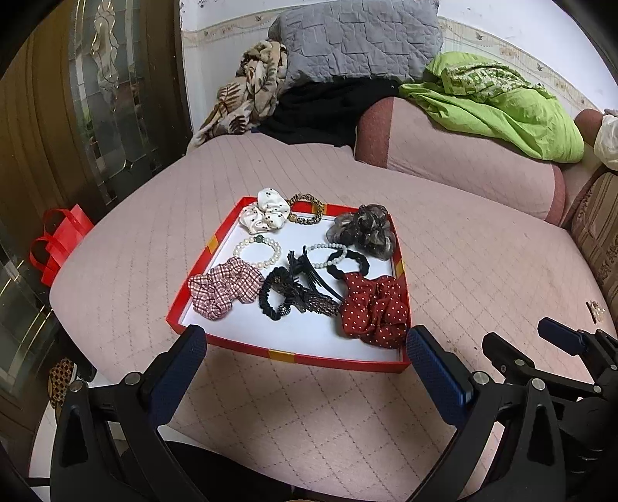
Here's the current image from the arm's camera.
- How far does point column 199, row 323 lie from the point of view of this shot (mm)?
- Approximately 253 millimetres.
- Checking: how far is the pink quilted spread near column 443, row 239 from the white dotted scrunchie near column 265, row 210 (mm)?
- Close to 323 millimetres.
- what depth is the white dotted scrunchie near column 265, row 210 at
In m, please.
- Depth: 0.357 metres.
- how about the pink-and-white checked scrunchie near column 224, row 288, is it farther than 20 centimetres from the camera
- yes
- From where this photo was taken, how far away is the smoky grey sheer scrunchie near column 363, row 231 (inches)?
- The smoky grey sheer scrunchie near column 363, row 231 sits about 12.8 inches away.
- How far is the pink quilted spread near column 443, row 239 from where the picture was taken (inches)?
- The depth is 15.4 inches.
